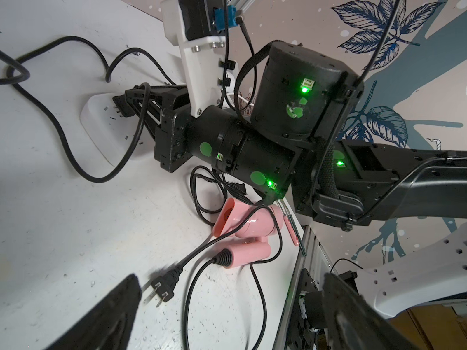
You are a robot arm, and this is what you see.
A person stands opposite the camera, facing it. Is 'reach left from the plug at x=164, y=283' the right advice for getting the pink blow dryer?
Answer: Yes.
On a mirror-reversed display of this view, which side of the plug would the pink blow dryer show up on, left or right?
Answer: Left.
